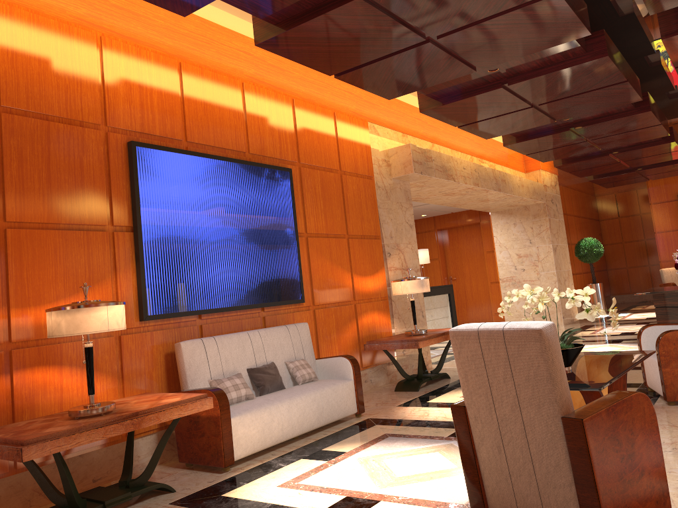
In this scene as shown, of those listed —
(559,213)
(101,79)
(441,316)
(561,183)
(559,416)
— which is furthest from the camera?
(561,183)

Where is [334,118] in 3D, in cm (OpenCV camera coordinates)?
(-6, -140, 732)

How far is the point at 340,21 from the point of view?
15.0 feet

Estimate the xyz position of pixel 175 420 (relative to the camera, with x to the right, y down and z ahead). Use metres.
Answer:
(-1.07, 1.24, 3.84)

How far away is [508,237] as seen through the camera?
13593mm

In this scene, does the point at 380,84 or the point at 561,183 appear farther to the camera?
the point at 561,183

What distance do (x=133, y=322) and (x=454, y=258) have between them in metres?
12.6

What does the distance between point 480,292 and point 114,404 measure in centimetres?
1319

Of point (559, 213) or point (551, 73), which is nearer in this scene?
point (551, 73)

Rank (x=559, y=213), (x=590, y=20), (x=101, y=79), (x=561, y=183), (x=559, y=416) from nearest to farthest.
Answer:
(x=559, y=416), (x=101, y=79), (x=590, y=20), (x=559, y=213), (x=561, y=183)

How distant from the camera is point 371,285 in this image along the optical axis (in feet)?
24.3

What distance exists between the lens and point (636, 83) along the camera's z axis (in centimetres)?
746

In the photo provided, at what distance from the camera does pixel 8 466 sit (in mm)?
3710

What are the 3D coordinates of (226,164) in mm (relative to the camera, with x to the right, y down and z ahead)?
(-1066, -630, 5575)

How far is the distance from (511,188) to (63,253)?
354 inches

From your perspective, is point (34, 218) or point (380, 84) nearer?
point (34, 218)

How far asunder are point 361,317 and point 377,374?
776mm

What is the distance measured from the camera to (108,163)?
182 inches

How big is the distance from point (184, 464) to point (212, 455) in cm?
47

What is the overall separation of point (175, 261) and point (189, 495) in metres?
1.89

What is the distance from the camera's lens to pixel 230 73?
592 centimetres

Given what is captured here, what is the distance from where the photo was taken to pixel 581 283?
15870 millimetres

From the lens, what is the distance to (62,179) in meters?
4.27
